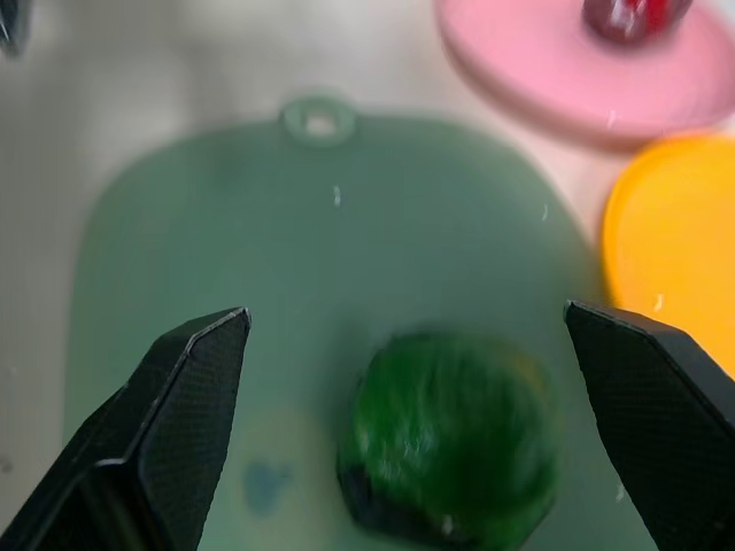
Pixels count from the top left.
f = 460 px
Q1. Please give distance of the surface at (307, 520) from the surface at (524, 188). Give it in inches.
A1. 6.9 in

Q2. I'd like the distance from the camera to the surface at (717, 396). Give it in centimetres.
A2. 6.1 cm

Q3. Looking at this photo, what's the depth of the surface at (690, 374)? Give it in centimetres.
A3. 6.5 cm

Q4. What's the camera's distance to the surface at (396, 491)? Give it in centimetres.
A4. 11.1 cm

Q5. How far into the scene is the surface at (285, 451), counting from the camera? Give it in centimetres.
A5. 14.8 cm

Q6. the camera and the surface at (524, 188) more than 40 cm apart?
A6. no

